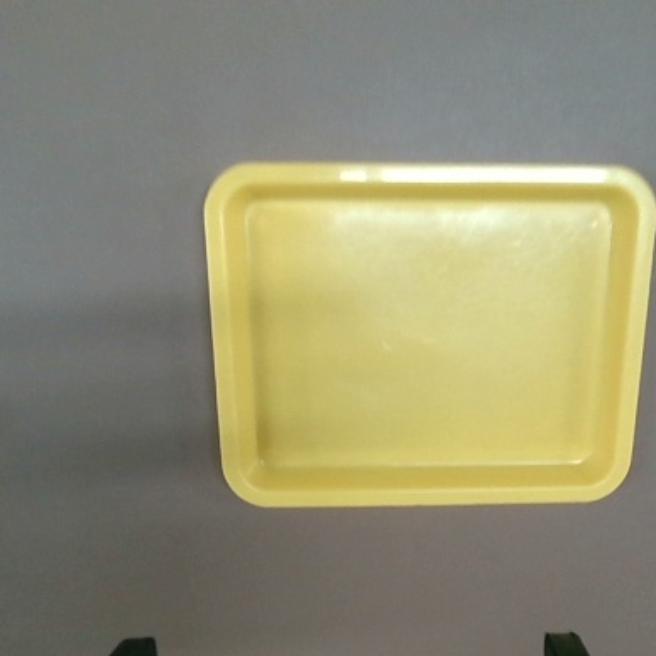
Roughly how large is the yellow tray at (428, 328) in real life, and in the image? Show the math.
True span ~ 32.9 cm
Opposite edges: (213, 334), (643, 334)
Span in the image = 643 - 213 = 430 px
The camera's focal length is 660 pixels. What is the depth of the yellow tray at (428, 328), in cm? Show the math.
Depth = focal length * true span / span in the image = 660 * 32.9 / 430 = 50.5 cm
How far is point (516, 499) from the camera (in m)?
0.538
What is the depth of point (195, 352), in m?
0.522
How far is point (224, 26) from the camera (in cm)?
45.9
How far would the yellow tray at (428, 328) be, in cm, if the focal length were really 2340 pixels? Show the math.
Depth = focal length * true span / span in the image = 2340 * 32.9 / 430 = 179.0 cm
